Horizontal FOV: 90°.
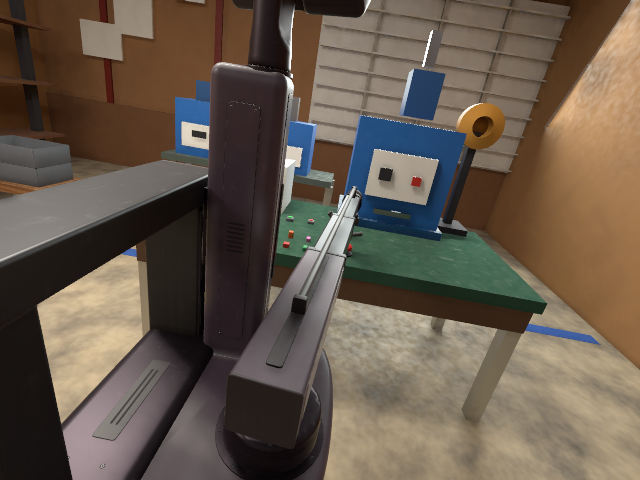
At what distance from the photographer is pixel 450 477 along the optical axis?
1424 millimetres

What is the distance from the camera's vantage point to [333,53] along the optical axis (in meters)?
4.461

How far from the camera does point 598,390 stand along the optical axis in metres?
2.105

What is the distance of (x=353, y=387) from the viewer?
1.804m

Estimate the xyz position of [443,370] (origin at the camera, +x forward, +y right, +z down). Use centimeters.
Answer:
(204.7, 78.5, 83.0)

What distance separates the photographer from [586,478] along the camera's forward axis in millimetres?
1522

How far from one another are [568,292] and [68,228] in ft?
13.175

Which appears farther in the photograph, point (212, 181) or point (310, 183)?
point (310, 183)

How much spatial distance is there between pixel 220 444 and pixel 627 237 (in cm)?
351.5

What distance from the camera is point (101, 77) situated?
16.291ft

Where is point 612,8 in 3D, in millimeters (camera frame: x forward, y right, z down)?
(3320, 3017, -2388)

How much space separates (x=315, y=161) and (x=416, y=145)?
3.400m

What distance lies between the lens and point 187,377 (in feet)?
1.762

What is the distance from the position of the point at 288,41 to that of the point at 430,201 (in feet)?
5.243

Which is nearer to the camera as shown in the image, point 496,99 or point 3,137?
point 3,137

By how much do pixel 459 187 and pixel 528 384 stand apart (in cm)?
133.2

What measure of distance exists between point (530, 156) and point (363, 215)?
3.592 meters

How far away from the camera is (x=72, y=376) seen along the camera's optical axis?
158.8 centimetres

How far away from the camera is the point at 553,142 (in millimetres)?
3873

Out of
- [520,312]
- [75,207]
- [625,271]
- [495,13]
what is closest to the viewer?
[75,207]

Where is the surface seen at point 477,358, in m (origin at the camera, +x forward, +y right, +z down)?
(2.210, 1.082, 0.814)

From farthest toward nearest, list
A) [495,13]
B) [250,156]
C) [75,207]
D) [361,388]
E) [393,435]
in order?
1. [495,13]
2. [361,388]
3. [393,435]
4. [250,156]
5. [75,207]
